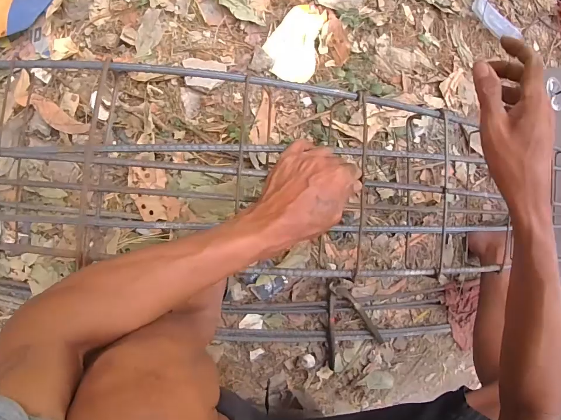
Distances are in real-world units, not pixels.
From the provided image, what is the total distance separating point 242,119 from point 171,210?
0.677 ft

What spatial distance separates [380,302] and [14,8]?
3.225ft

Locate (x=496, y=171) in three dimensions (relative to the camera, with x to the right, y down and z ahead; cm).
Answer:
(18.7, -3.1, 27.0)

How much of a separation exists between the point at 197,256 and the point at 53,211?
42.0 cm

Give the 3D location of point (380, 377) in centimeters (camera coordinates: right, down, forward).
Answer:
(23.2, 38.7, 74.2)

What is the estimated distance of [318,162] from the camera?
389mm

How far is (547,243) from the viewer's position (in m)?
0.25

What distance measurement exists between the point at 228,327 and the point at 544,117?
0.63 meters

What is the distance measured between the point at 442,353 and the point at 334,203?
0.68 m

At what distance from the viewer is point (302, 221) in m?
0.37

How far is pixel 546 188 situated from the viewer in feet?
0.81

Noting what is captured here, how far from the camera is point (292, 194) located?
0.38 meters

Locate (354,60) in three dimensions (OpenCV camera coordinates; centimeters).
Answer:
(15.8, -31.1, 69.8)

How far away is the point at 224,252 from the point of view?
0.34 metres

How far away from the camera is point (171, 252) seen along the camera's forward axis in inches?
12.43

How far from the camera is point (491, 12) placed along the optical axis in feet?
2.46

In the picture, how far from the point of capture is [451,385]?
846 millimetres
